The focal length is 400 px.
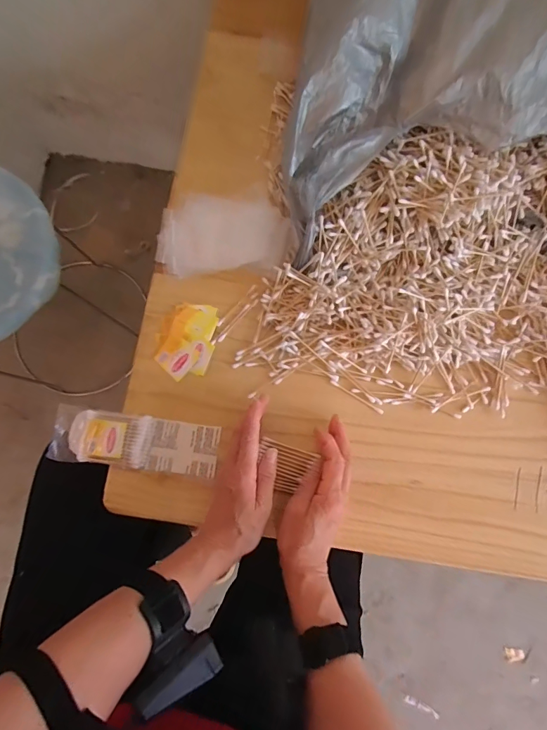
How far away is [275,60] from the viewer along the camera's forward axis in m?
0.536

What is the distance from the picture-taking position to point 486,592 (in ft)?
2.774

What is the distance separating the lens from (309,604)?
350 millimetres

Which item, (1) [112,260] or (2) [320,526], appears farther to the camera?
(1) [112,260]

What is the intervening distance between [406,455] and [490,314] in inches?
7.71

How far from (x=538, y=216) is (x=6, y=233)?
718 mm

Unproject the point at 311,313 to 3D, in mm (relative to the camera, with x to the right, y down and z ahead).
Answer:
(45, -60, 462)

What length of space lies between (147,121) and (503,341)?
101.2cm

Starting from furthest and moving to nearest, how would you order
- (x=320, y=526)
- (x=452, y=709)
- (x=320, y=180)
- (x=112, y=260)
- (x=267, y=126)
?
(x=112, y=260)
(x=452, y=709)
(x=267, y=126)
(x=320, y=180)
(x=320, y=526)

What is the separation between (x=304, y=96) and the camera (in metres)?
0.398

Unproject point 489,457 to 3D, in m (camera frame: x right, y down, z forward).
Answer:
(0.249, 0.107, 0.452)

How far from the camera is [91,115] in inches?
36.54

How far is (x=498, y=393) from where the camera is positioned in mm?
456

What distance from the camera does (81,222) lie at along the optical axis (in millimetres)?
1003

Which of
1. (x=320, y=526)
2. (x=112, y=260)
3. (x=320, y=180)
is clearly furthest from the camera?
(x=112, y=260)

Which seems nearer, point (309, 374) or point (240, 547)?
point (240, 547)

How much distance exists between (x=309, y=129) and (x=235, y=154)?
130mm

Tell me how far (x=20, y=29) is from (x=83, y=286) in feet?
1.681

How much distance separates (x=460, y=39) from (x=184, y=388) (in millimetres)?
463

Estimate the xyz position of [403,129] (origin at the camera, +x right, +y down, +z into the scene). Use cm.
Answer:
(14.2, -25.7, 43.3)

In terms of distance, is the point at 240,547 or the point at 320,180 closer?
the point at 240,547

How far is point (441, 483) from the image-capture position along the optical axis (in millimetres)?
449

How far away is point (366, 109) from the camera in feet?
1.426
